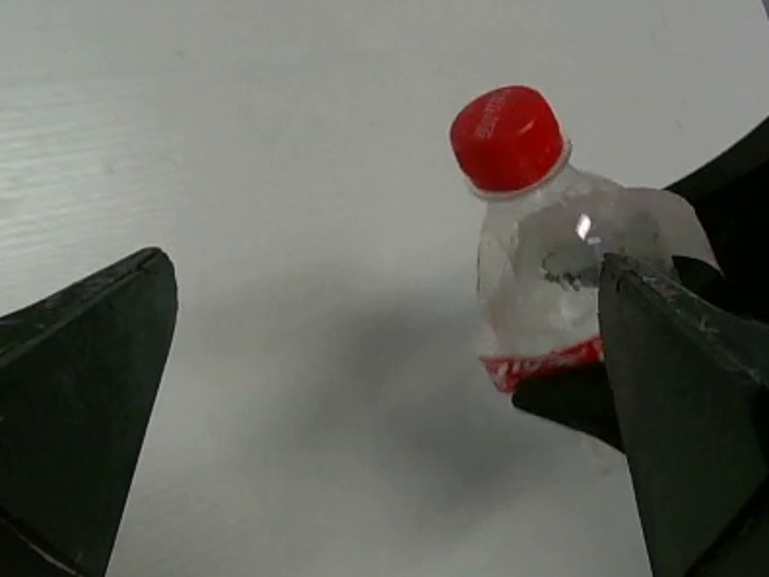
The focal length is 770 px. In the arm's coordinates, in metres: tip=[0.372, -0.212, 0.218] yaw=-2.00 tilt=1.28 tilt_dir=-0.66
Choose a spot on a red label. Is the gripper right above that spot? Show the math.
Red label: pixel (509, 370)
Spot straight below the gripper: (94, 352)
Gap right in the picture ≈ 0.090 m
Gap up in the picture ≈ -0.012 m
Picture right, in the arm's axes = (cos(yaw), sin(yaw)) = (cos(-2.00), sin(-2.00)) = (-0.416, -0.909)
Picture up, in the arm's axes = (-sin(yaw), cos(yaw)) = (0.909, -0.416)
Move = gap right × picture right + gap up × picture up = 0.090 × (-0.416, -0.909) + (-0.012) × (0.909, -0.416) = (-0.048, -0.077) m
New position = tip + move = (0.372, -0.212) + (-0.048, -0.077) = (0.324, -0.289) m
Distance to move = √((-0.048)² + (-0.077)²) = 0.091 m
Lined up (within 0.02 m)? 0.091 ≥ 0.02, so no
